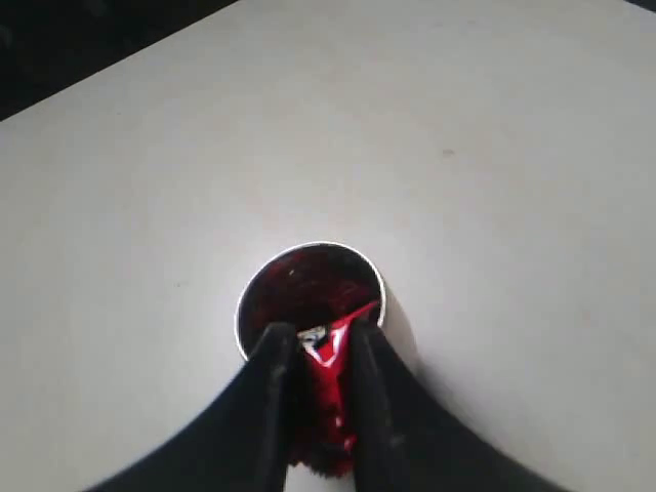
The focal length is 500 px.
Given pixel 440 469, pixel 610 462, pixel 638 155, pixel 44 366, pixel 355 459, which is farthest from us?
pixel 44 366

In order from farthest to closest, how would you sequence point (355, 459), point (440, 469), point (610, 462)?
point (610, 462)
point (355, 459)
point (440, 469)

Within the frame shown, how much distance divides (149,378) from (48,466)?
6.8 cm

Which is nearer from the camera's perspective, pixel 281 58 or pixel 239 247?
pixel 239 247

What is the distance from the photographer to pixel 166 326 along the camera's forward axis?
32.0cm

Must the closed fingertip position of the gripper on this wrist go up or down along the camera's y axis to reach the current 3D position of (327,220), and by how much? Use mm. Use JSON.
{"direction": "up", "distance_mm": 34}

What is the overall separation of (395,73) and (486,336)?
9.64 inches

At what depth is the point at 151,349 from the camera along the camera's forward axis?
0.313 metres

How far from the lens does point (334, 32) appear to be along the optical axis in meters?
0.490

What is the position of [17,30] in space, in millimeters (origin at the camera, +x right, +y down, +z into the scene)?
(-663, -418, 1097)

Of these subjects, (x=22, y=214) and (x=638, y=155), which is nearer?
(x=638, y=155)

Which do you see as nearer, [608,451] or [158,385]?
[608,451]

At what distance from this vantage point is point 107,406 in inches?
11.64

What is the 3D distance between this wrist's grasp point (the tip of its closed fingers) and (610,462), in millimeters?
155

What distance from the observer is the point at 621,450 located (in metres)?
0.205

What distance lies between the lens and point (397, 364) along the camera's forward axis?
0.095 metres

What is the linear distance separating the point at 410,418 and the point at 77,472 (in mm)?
267

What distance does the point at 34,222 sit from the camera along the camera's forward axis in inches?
17.47

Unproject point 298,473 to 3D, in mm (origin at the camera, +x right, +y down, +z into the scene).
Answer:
(-13, 116, 237)

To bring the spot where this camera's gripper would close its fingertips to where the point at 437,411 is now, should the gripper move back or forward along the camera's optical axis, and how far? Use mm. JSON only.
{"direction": "back", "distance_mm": 41}

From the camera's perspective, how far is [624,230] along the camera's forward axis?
0.870 ft

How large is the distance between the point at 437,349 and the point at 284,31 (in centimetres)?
38.9

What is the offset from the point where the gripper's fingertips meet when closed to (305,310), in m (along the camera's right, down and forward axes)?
(-0.009, 0.010, 0.123)

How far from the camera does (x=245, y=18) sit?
57.2cm

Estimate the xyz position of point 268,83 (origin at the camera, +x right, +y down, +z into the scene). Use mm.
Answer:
(-54, -130, 469)

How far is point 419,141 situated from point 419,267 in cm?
10.6

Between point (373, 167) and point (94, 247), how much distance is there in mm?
224
